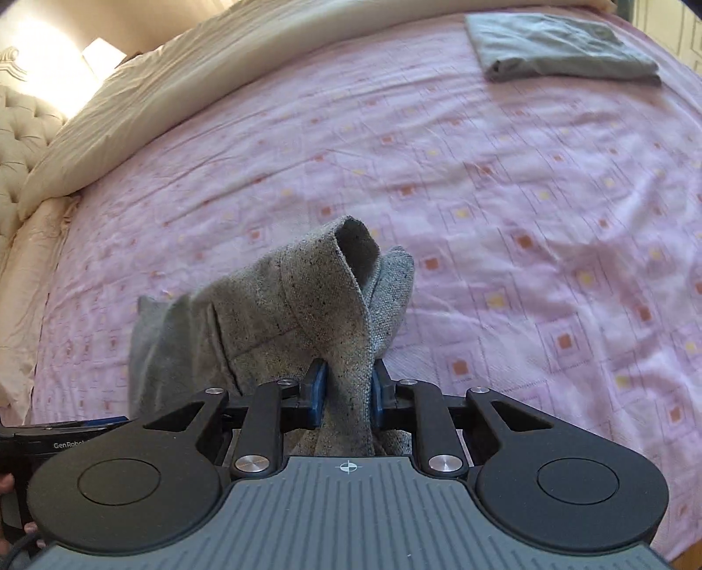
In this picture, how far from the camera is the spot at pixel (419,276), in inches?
10.1
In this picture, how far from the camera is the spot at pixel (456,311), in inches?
9.2
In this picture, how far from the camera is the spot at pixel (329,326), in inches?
5.5
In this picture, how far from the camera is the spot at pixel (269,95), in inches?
19.3
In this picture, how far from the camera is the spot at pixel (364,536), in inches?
1.6
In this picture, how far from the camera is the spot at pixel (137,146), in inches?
24.1
